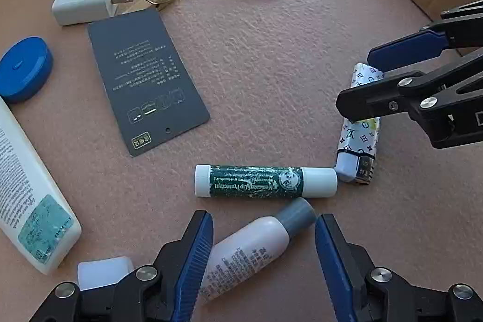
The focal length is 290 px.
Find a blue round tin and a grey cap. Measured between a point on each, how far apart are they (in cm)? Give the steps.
Blue round tin: pixel (23, 68), depth ≈ 13.4 cm
Grey cap: pixel (297, 218), depth ≈ 12.9 cm
Gap in the image plane ≈ 19.3 cm
Depth gap = 13.4 − 12.9 = 0.5 cm
Distance = √(gap in the image plane² + depth gap²) = √(19.3² + 0.5²) = 19.3 cm
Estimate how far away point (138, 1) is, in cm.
16.8
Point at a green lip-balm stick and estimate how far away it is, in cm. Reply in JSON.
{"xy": [265, 181], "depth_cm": 13.3}
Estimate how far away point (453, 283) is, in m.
0.139
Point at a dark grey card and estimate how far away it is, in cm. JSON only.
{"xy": [147, 80], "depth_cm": 15.3}
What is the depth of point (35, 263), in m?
0.096
